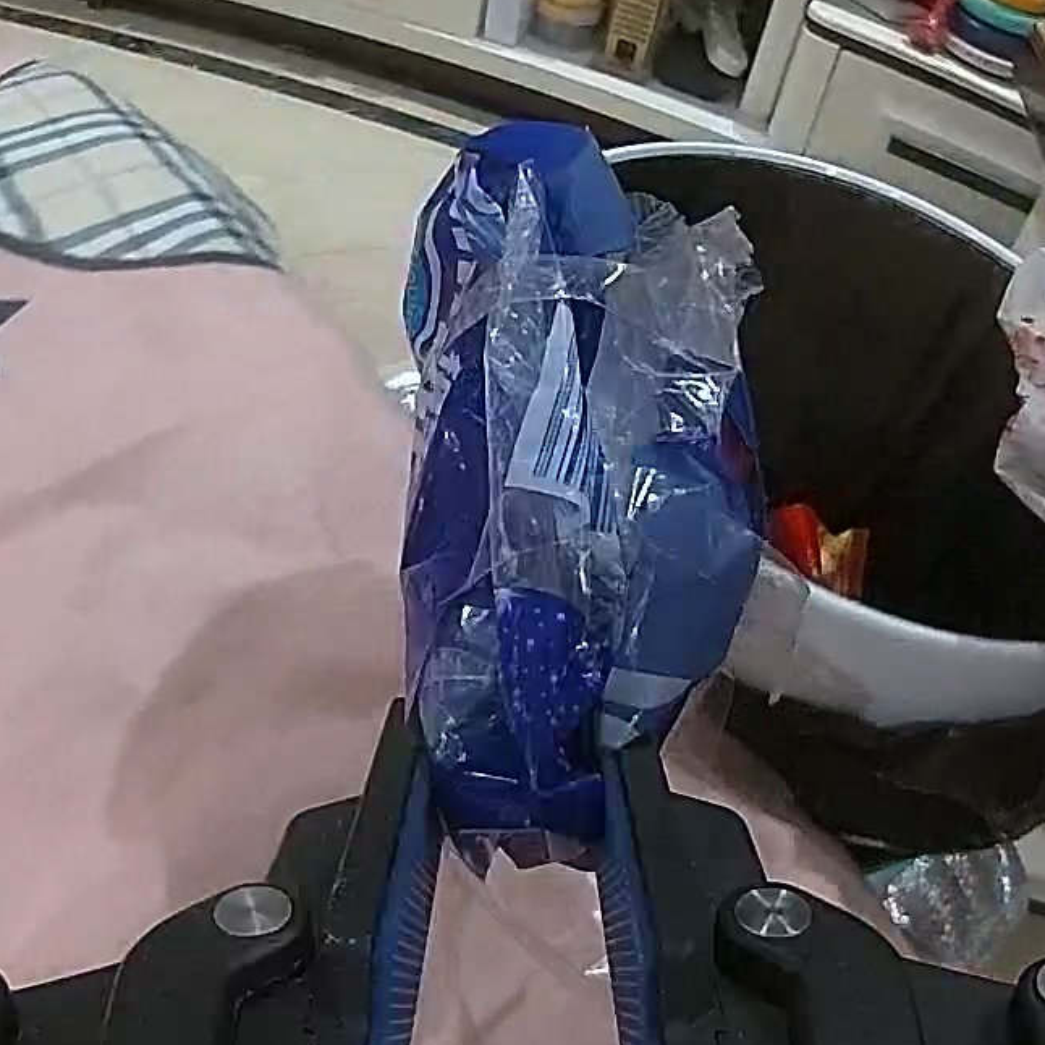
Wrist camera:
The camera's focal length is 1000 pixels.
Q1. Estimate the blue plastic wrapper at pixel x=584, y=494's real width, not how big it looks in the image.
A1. 0.042 metres

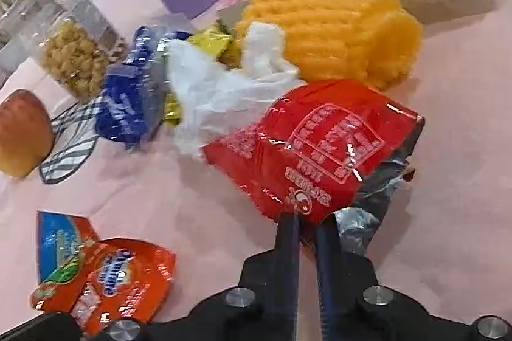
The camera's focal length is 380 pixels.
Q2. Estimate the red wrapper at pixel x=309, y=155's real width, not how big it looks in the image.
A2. 0.059 metres

